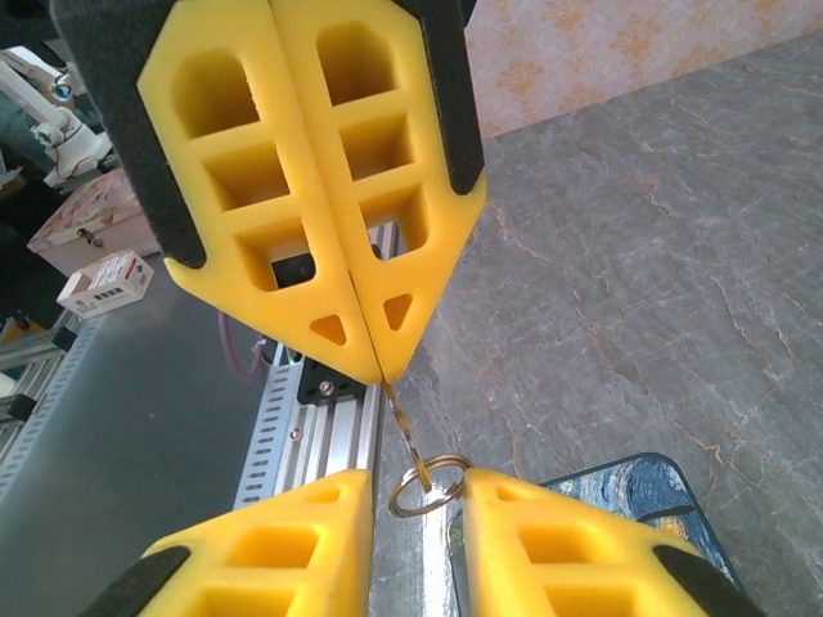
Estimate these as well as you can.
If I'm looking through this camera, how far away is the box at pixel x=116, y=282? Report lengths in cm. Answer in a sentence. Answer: The box at pixel x=116, y=282 has a depth from the camera of 70.3 cm.
